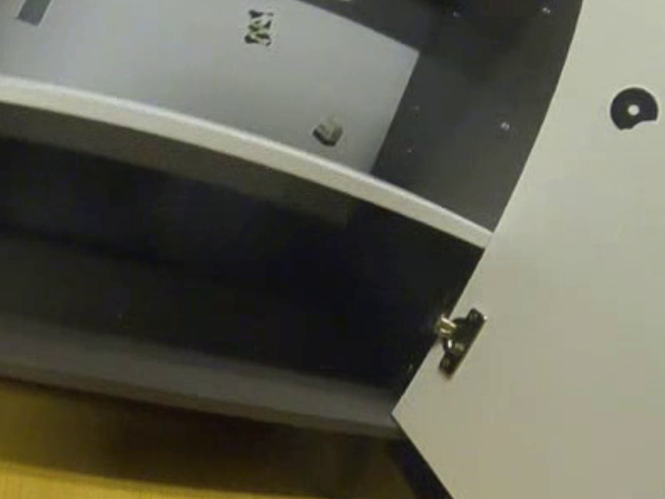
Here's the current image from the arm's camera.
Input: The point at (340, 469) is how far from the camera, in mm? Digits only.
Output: 437
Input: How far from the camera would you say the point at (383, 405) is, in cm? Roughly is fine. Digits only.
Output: 43
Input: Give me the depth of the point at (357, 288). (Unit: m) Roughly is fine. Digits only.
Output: 0.57
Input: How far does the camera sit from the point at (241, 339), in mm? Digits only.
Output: 456
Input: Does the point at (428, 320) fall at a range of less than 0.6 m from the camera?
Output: yes
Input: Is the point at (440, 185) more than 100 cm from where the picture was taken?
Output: no
